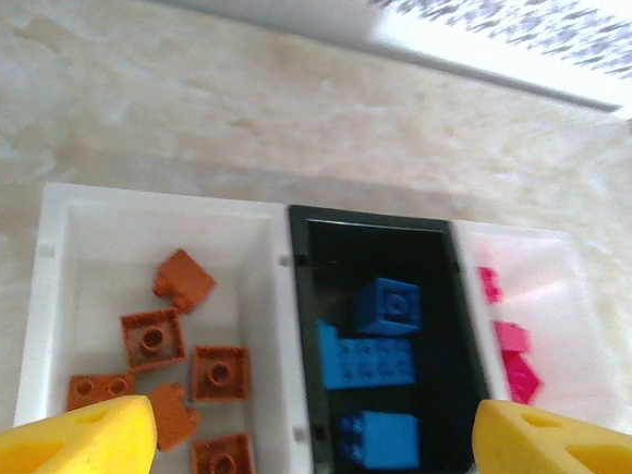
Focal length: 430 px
> Is the blue lego located at column 387, row 304 less than 1 inch wide?
No
> Express, in the camera's frame, the shift needed to bring the blue brick located at column 353, row 363 to the location of the blue lego located at column 387, row 304: left/right, up/down, forward/back.
Right: 0.9 inches, up: 1.5 inches, forward: 0.2 inches
